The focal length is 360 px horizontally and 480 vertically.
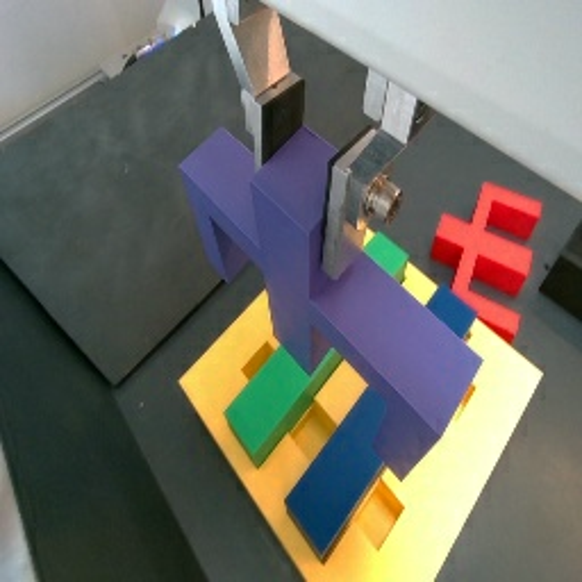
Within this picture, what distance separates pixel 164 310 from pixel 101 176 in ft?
0.41

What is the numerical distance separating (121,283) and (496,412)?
1.229 feet

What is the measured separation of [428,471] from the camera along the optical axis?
27.8 cm

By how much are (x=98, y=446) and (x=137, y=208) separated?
191 mm

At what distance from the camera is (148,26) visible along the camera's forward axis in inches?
32.38

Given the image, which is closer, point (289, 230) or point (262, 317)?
point (289, 230)

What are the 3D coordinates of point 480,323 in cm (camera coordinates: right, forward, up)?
(18.3, 33.0, -2.1)

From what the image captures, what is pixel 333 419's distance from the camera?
302 mm

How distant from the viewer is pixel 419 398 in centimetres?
13.1

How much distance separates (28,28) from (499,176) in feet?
2.74

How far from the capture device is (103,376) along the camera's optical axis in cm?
40.1

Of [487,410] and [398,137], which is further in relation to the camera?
[487,410]

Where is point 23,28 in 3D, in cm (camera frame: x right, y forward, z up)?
(-48.4, 65.8, 37.0)

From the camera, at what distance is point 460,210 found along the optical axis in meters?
0.47

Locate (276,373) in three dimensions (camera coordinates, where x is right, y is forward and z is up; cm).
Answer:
(-0.7, 29.7, -5.0)

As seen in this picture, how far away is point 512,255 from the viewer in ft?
1.28

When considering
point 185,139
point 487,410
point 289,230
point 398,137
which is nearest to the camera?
point 398,137

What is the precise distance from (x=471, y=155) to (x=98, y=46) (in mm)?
761

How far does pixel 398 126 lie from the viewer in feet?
0.32

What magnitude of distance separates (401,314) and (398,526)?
0.17m

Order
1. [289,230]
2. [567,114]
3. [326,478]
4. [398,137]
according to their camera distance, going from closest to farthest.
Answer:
[567,114]
[398,137]
[289,230]
[326,478]

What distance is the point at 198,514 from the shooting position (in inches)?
12.91

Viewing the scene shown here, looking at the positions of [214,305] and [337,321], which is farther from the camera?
[214,305]
